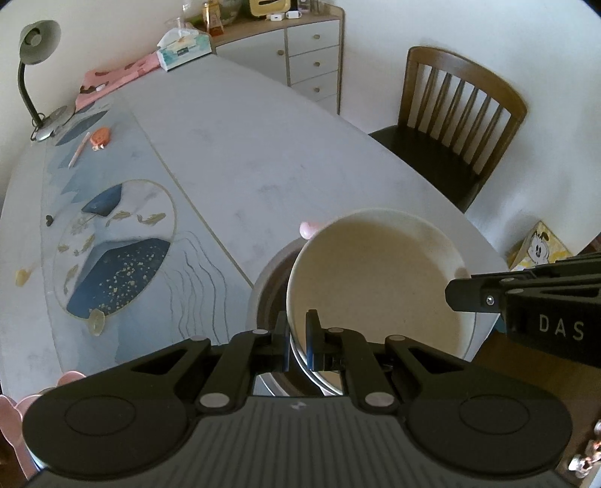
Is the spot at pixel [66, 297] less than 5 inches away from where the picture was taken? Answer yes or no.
no
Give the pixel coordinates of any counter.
[262, 157]
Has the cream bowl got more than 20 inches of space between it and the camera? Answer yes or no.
no
